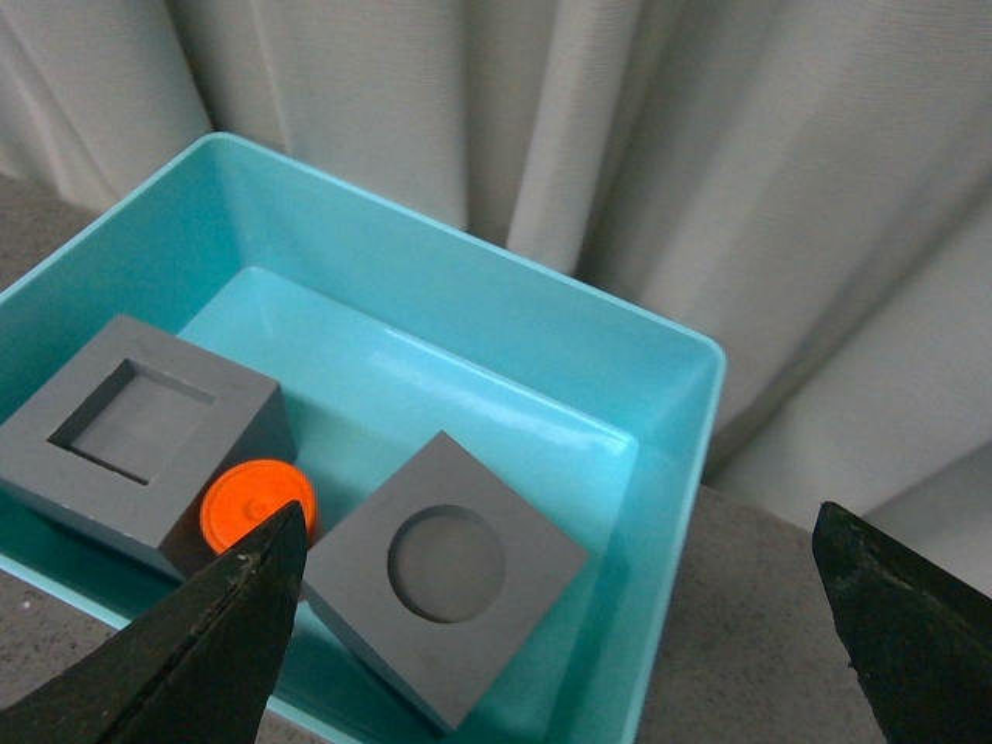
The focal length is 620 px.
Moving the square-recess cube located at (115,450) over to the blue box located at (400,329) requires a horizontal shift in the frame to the right.
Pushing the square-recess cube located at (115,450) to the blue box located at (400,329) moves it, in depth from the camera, farther
